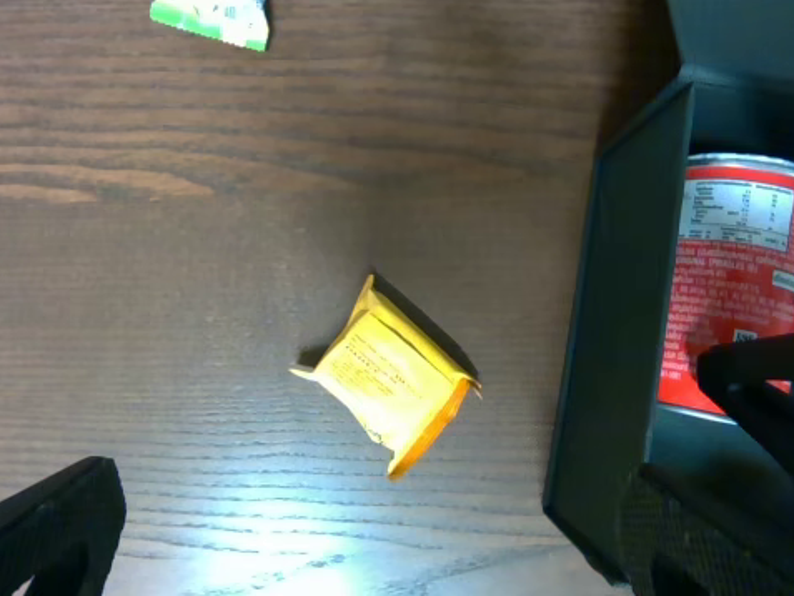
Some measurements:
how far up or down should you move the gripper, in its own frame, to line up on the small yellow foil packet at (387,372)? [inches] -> 2.5in down
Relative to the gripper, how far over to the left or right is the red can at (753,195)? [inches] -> 5.8in to the right
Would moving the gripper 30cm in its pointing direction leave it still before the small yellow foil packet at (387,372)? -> no
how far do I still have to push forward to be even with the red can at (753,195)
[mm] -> roughly 129mm
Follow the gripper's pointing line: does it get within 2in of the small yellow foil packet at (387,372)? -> no
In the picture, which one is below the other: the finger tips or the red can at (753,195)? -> the finger tips
